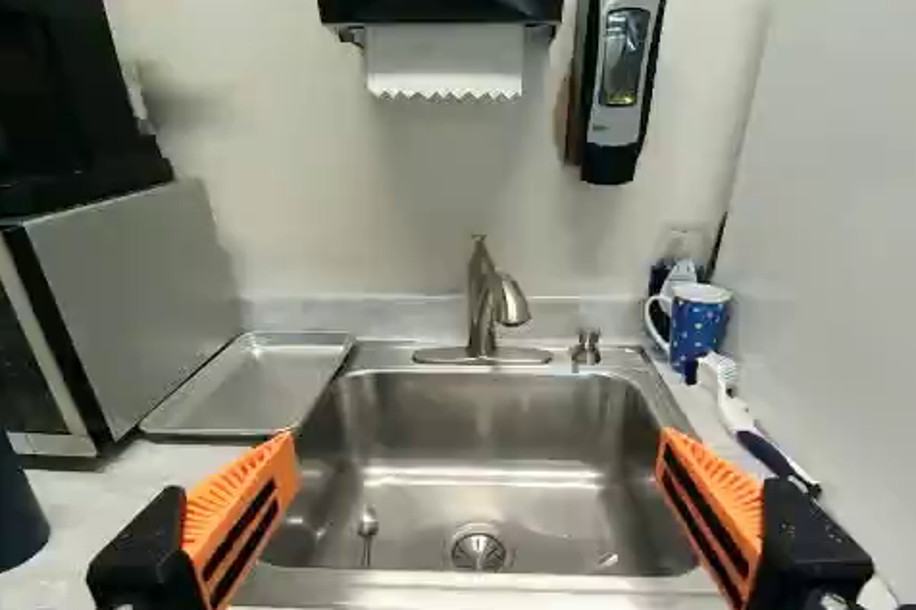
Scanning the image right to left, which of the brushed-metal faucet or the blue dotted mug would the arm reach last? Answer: the brushed-metal faucet
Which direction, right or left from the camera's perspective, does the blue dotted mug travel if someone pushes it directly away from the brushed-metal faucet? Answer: right
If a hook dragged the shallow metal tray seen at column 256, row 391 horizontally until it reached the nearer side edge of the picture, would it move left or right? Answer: left
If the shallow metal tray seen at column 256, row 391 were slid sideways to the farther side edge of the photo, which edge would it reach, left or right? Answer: right
